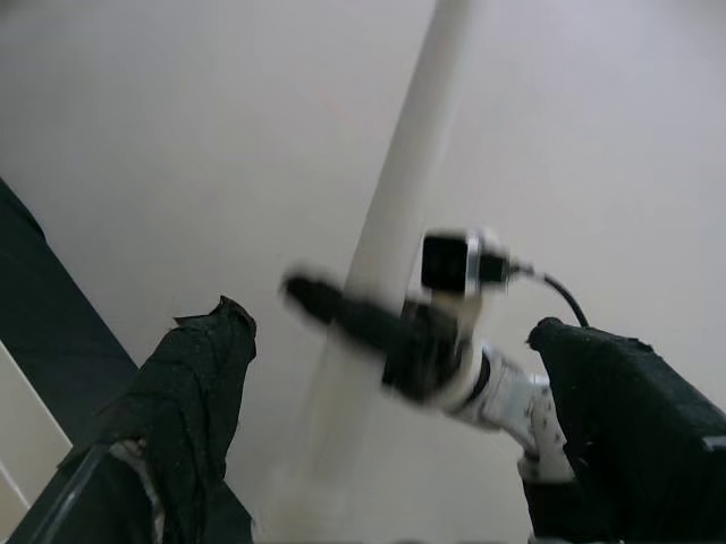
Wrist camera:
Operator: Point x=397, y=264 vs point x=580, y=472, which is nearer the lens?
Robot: point x=580, y=472
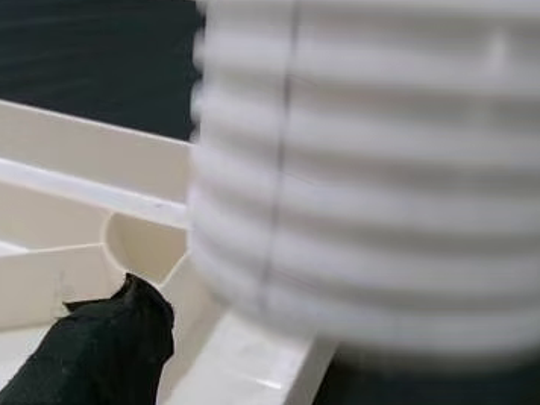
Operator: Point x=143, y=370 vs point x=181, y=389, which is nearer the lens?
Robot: point x=143, y=370
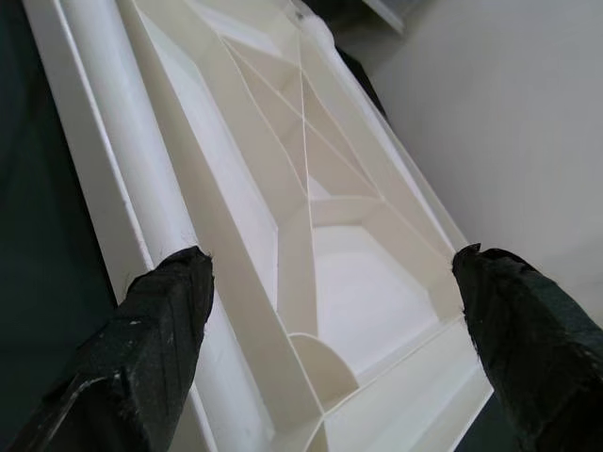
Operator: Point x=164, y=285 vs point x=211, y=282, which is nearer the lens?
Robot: point x=164, y=285
